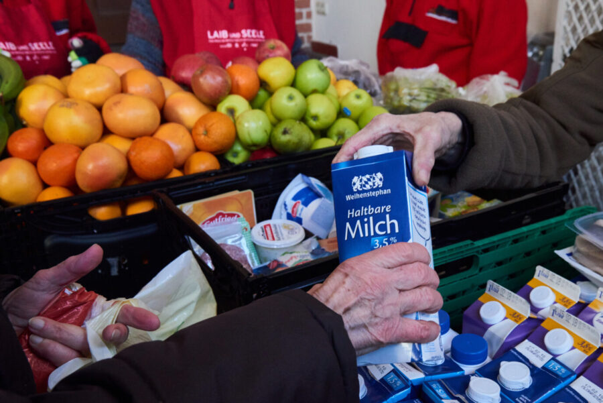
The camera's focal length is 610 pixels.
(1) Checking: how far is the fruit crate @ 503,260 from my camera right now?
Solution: Roughly 29.6 inches.
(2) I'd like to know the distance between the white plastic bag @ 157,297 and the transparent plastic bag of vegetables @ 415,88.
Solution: It's about 30.9 inches.
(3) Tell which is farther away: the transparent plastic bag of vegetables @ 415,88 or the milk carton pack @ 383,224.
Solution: Probably the transparent plastic bag of vegetables.
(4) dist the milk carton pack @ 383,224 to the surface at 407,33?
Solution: They're about 53.3 inches apart.
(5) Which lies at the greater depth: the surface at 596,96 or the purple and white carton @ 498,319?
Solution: The surface at 596,96 is further.
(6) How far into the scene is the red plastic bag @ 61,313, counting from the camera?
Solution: That's 24.2 inches.
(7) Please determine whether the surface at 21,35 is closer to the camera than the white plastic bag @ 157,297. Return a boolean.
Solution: False
